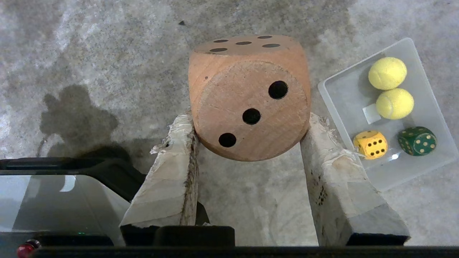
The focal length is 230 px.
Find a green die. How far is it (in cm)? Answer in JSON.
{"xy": [416, 141], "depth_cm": 47.4}
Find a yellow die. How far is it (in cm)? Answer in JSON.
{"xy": [370, 144], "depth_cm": 48.3}
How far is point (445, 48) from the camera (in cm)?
48.8
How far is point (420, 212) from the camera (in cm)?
55.9
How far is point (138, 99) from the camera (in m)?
0.554
